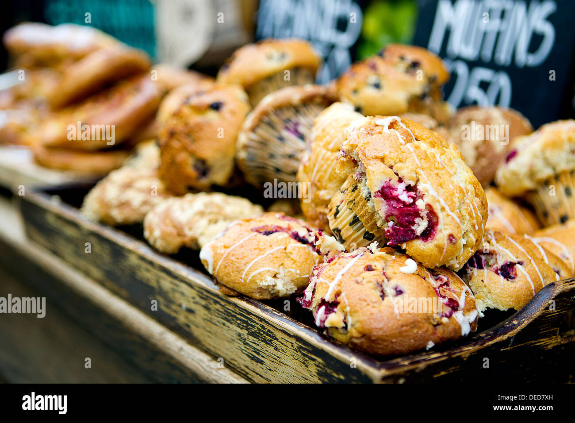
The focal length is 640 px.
- Along whichever side is longest, how long is the baked pastry at pixel (388, 302)?
- 92 millimeters
- Tell me the distance from the camera to the baked pastry at pixel (388, 302).
- 330 millimeters
